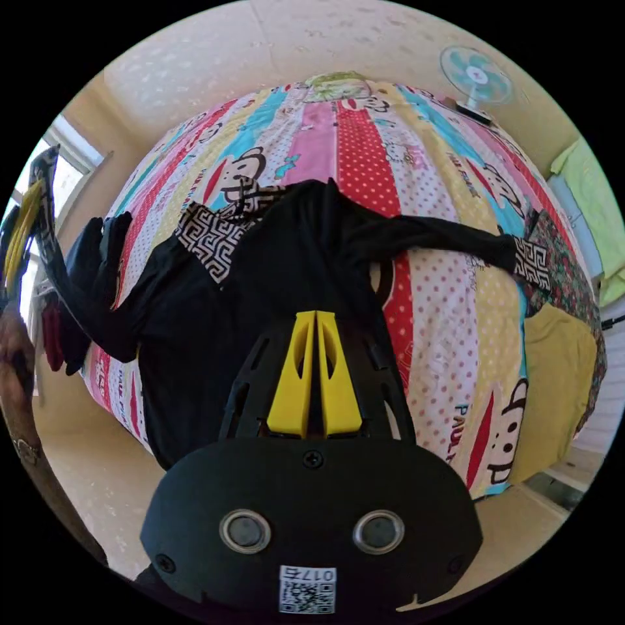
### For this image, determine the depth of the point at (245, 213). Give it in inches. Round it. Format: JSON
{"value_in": 10}

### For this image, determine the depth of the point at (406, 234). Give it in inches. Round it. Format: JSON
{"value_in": 8}

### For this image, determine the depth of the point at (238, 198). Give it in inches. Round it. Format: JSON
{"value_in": 11}

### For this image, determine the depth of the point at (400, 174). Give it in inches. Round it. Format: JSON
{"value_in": 9}

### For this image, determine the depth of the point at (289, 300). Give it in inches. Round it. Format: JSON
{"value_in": 9}

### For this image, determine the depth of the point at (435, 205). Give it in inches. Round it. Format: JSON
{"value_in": 8}

